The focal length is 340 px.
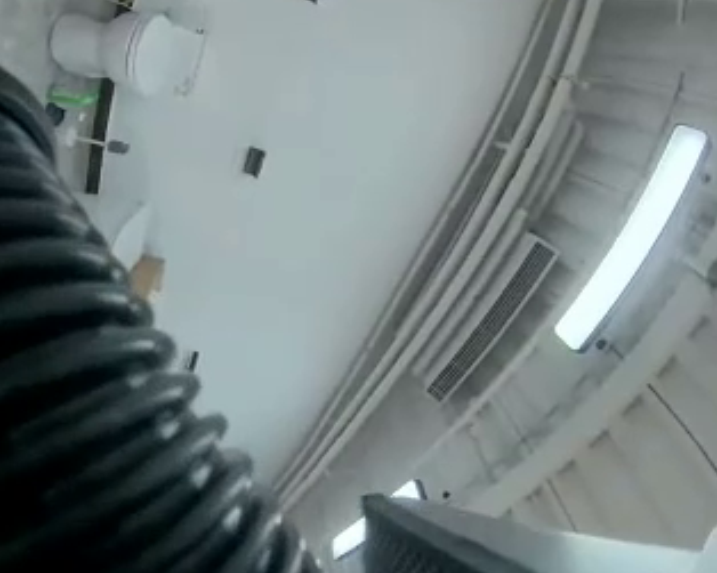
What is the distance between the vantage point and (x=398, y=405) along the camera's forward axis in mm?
3040

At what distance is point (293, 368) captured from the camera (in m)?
3.011

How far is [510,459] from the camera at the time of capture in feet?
6.479

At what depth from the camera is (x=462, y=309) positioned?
95.15 inches

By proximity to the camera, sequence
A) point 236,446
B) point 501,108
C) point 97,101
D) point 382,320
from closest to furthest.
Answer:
1. point 97,101
2. point 501,108
3. point 382,320
4. point 236,446

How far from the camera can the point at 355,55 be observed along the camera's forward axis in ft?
6.547

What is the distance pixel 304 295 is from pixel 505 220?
1.488 meters

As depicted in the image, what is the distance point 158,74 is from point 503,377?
95.20 inches

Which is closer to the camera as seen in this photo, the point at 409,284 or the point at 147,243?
the point at 147,243

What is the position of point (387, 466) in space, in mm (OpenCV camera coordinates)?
(318, 1552, 2863)

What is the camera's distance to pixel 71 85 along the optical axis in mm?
1227

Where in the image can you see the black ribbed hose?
(44, 412)

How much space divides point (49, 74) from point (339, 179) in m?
1.758

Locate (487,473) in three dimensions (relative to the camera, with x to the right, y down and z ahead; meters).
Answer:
(0.874, 1.134, 2.061)

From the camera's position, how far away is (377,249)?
267.8cm

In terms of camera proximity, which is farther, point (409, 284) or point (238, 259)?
point (409, 284)

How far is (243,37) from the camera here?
5.748 feet

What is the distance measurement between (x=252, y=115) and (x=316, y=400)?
2.558 meters
